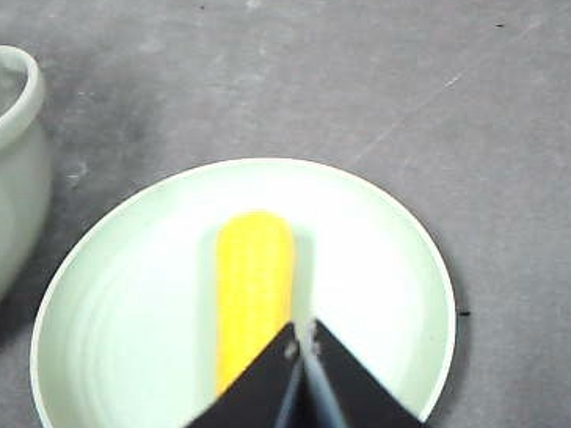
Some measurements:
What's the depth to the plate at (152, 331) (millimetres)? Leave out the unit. 363
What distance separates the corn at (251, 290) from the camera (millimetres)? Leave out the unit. 331
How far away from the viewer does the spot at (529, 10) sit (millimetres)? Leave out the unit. 512
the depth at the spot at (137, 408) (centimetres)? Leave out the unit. 33.7
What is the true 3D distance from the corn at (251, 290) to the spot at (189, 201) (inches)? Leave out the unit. 3.7
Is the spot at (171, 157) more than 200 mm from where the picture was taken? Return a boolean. True
